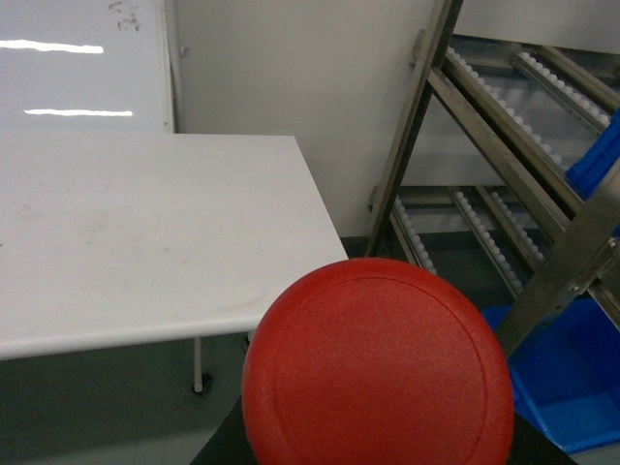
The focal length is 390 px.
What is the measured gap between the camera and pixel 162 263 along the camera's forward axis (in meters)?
0.523

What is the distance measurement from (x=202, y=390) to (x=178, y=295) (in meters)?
0.754

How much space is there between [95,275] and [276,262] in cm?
23.2

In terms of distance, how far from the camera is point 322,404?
0.202 ft

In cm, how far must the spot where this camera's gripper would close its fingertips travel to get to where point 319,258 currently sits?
47.9

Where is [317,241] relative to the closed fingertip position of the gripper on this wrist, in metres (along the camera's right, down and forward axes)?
(-0.011, -0.022, 0.506)

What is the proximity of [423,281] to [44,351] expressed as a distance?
48.3 centimetres

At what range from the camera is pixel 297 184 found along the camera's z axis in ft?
2.369

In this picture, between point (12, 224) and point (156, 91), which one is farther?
point (156, 91)

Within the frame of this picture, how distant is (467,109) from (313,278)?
954 millimetres

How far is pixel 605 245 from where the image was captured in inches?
23.92

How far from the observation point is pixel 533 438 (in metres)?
0.063

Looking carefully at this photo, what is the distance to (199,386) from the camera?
1.086 m

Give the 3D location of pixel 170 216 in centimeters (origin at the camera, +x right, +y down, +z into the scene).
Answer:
(-22.7, -3.9, 59.9)

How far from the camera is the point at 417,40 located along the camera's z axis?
115.7 centimetres

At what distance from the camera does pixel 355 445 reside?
0.199 ft

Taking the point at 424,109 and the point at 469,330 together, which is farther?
the point at 424,109

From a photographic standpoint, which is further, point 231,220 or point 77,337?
point 231,220

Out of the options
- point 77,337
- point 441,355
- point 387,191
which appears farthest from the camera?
point 387,191

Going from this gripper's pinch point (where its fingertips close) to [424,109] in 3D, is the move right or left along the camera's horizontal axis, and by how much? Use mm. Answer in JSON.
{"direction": "right", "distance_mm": 290}

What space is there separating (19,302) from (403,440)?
52.2 centimetres

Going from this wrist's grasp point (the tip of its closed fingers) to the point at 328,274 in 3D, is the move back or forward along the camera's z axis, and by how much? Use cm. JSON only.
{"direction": "back", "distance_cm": 3.2}

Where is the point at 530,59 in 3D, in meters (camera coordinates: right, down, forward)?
(0.656, -0.567, 1.201)

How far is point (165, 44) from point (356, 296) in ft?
2.824

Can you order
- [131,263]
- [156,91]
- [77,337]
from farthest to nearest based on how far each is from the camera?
[156,91] > [131,263] > [77,337]

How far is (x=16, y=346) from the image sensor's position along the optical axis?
1.338 feet

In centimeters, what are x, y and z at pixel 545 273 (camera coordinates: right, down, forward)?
(40.4, 5.7, 69.0)
